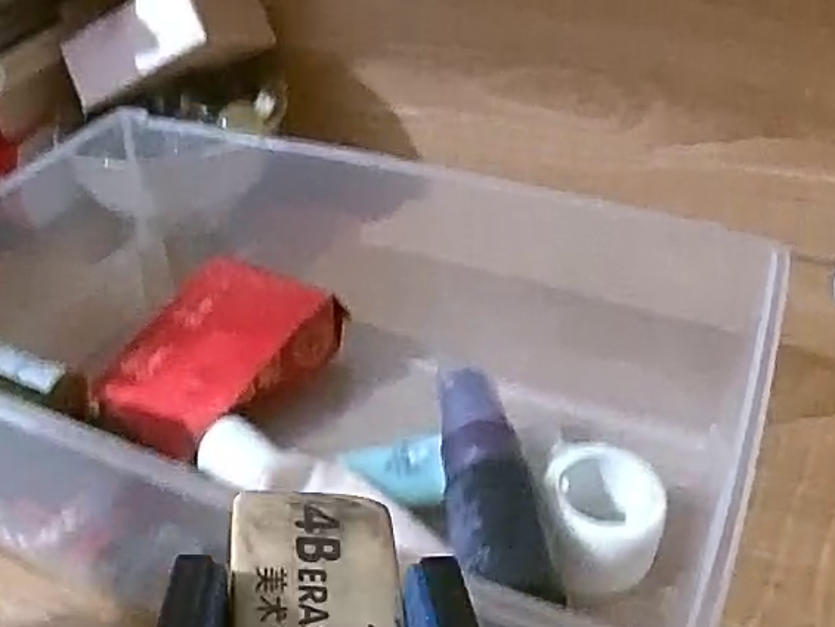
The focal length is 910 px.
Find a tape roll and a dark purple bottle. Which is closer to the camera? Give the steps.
Tape roll: pixel (605, 499), depth ≈ 25.1 cm
Dark purple bottle: pixel (498, 539), depth ≈ 22.0 cm
Compare the depths: 22.0 < 25.1
Closer to the camera: dark purple bottle
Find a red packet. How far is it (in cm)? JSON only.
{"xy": [244, 331], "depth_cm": 31.4}
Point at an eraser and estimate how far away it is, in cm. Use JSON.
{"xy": [318, 592], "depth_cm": 12.1}
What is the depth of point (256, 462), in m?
0.269
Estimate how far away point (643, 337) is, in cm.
29.3
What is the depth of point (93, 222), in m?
0.352
